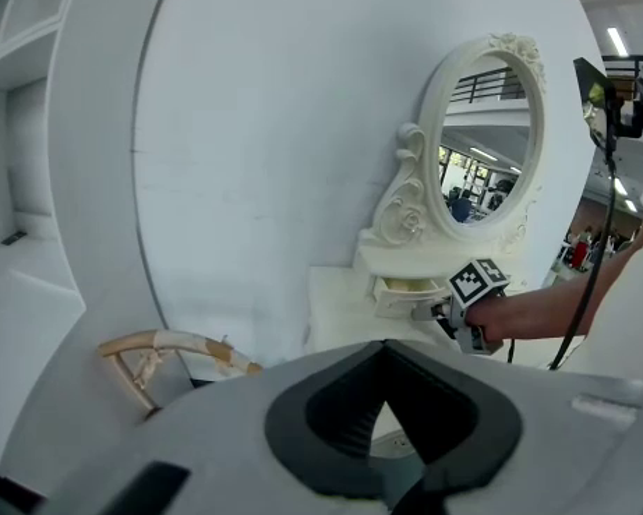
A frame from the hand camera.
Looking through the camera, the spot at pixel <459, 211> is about 24.3 inches away.
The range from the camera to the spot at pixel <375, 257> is 21.4 inches.
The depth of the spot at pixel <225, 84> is 16.1 inches.
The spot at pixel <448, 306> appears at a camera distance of 13.1 inches.
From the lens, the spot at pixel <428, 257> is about 23.3 inches away.
